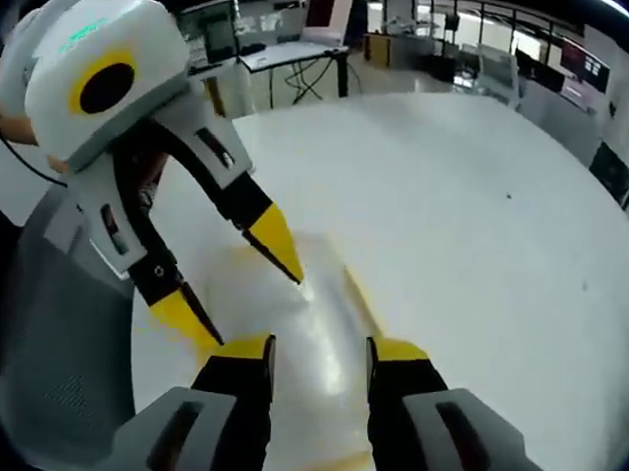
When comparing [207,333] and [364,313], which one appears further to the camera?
[364,313]

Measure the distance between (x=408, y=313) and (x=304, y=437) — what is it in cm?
15.2

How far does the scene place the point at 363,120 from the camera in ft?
1.63

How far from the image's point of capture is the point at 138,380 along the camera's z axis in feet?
0.59

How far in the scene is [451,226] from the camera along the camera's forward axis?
282 millimetres

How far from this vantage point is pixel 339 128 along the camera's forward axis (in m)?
0.47

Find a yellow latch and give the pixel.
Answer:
(334, 468)

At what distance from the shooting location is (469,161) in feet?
1.25

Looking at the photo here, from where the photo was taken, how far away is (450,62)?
3036 millimetres

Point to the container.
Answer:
[305,342]

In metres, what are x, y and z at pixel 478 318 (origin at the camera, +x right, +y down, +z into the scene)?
(0.172, 0.088, 0.201)

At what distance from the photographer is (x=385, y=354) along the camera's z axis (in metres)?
0.09

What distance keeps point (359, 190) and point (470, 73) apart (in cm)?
494.4

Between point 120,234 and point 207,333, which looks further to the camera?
point 207,333

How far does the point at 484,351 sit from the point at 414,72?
4907 mm

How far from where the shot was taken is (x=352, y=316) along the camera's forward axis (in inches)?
8.77

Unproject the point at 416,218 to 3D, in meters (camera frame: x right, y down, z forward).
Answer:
(0.133, -0.021, 0.295)

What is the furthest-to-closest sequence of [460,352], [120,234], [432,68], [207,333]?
[432,68]
[460,352]
[207,333]
[120,234]

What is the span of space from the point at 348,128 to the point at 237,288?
0.39 m
